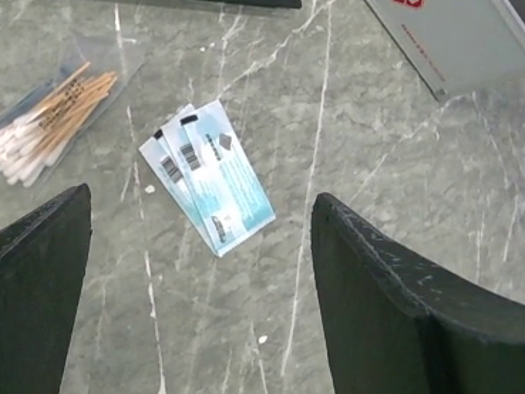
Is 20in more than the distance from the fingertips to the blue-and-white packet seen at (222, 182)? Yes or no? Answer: Yes.
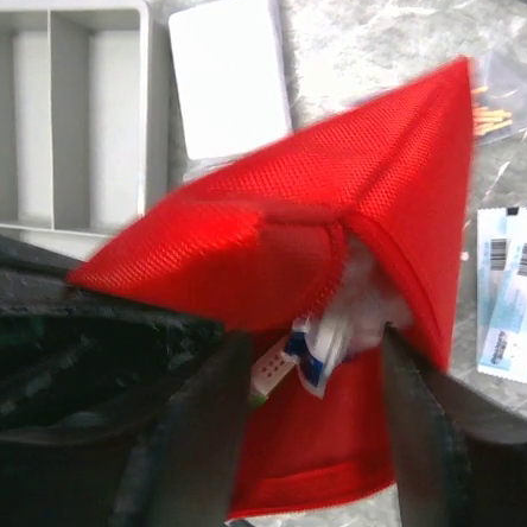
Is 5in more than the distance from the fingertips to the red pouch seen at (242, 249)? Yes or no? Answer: Yes.
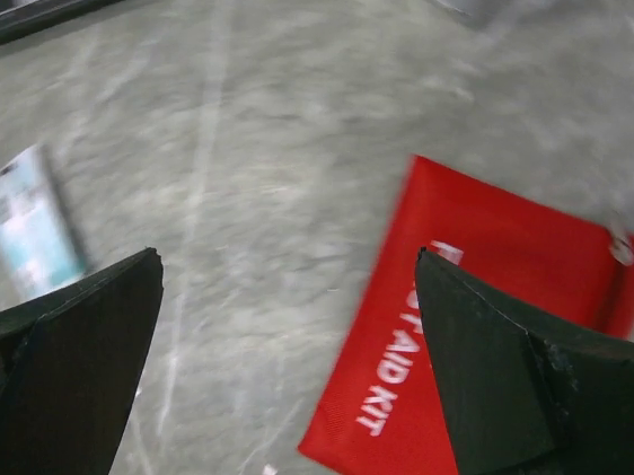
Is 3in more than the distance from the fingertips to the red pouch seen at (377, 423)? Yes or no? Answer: No.
